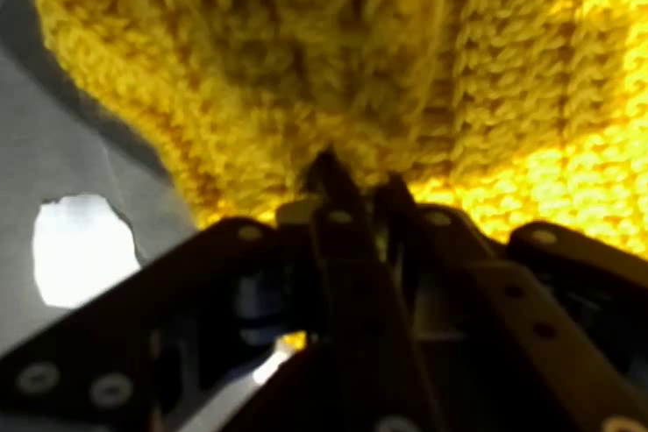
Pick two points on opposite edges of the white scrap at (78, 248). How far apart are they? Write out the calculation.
Physical size ≈ 3.5 cm
Opposite edges: (34, 264), (132, 231)
Apparent size = √((132 − 34)² + (264 − 231)²) = 103 px
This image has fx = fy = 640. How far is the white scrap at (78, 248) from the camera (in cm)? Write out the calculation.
Distance from the camera = focal length × physical size / apparent size = 640 × 3.5 / 103 = 21.7 cm
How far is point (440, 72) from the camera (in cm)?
15.8
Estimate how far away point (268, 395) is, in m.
0.085
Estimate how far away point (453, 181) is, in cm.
16.7
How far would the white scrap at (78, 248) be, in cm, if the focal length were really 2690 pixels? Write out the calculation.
Distance from the camera = focal length × physical size / apparent size = 2690 × 3.5 / 103 = 91.4 cm
